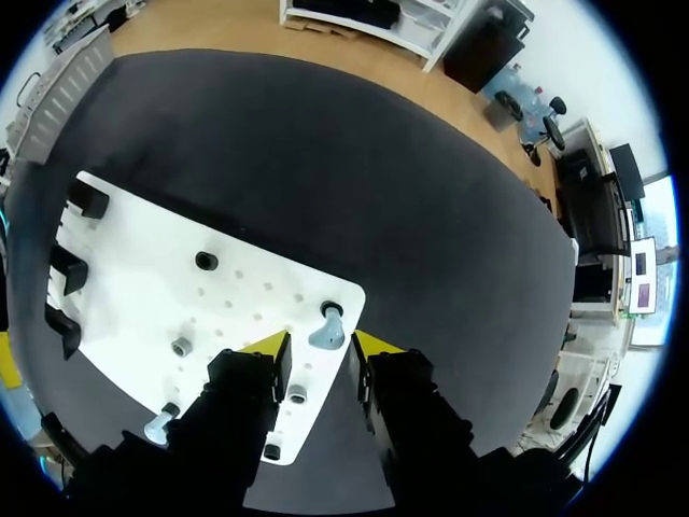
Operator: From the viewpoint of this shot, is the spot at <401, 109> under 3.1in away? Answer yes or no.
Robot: no
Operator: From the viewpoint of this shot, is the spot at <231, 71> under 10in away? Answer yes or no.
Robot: yes
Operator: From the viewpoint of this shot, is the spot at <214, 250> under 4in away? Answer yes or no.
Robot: no
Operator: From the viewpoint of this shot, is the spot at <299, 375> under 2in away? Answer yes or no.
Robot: no
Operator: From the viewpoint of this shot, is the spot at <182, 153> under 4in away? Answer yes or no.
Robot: no
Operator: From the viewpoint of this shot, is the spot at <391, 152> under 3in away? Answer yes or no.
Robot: no
